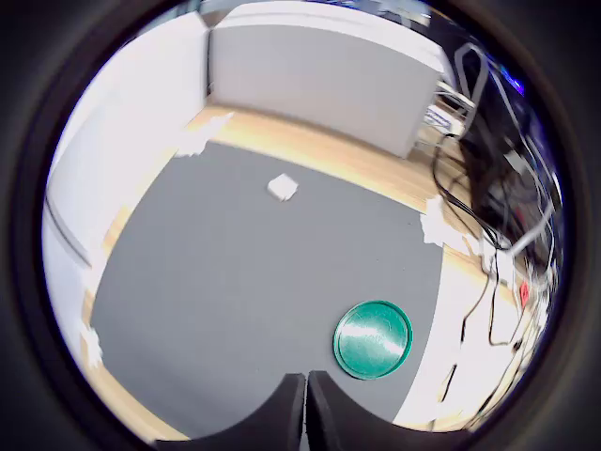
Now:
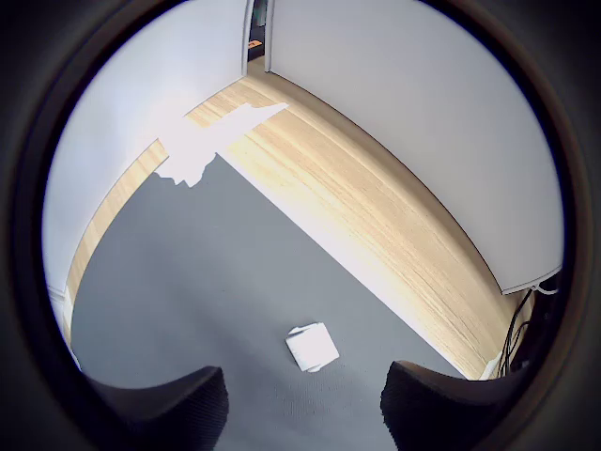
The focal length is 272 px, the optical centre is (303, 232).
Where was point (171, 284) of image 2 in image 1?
[201, 190]
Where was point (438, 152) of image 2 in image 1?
[313, 102]
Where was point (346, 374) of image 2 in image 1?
[308, 201]
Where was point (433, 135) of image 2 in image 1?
[308, 95]
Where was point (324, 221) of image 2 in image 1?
[269, 147]
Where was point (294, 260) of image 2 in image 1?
[260, 162]
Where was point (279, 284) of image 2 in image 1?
[257, 172]
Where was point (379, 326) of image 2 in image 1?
[314, 177]
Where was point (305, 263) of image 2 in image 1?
[266, 162]
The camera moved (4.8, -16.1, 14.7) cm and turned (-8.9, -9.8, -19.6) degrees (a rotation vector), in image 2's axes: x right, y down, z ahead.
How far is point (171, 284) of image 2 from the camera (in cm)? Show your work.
Same point in image 1: (201, 190)
Lens distortion: too large to triangulate
Depth ≈ 15.3 cm
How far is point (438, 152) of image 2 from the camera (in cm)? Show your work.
Same point in image 1: (313, 102)
Lens distortion: too large to triangulate
Depth ≈ 15.8 cm
